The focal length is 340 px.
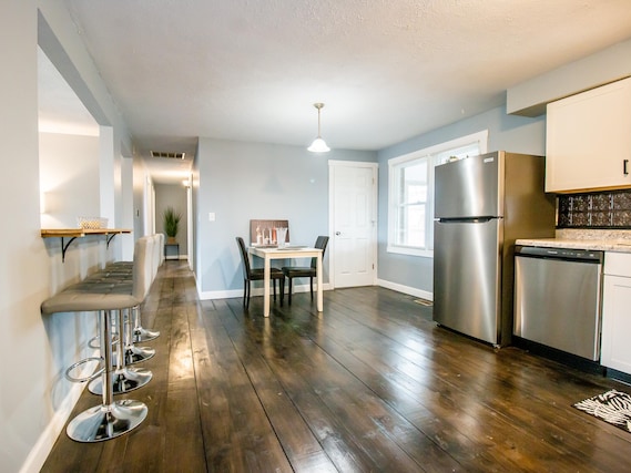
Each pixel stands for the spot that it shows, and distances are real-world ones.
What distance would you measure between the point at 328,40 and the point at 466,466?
8.33ft

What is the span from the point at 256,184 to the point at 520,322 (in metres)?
3.70

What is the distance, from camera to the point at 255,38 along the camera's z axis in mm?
2265

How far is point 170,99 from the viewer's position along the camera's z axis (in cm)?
332

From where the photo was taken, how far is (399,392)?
7.12ft

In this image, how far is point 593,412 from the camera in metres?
1.98

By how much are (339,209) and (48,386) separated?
4.51 m

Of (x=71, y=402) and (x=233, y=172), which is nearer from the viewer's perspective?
(x=71, y=402)

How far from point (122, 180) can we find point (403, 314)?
3.79 m

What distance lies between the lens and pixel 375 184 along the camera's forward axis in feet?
19.1

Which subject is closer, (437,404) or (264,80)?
(437,404)

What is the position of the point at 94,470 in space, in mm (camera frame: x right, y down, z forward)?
(-962, 1019, 1436)

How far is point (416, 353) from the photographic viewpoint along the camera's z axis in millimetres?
2816

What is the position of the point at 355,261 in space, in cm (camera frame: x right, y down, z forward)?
(66, 43, 571)

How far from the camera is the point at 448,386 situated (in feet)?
7.44

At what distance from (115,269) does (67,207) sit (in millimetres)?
2324

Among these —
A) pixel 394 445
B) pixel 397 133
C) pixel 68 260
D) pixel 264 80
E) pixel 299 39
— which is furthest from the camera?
pixel 397 133

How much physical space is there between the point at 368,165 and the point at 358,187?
0.42 m

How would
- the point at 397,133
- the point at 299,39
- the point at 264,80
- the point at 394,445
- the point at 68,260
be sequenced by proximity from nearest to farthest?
the point at 394,445
the point at 68,260
the point at 299,39
the point at 264,80
the point at 397,133

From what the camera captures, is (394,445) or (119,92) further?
(119,92)

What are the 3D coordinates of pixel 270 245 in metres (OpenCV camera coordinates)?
(-0.67, 0.13, 4.92)

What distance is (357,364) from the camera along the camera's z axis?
8.46 ft

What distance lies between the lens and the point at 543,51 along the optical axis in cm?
254
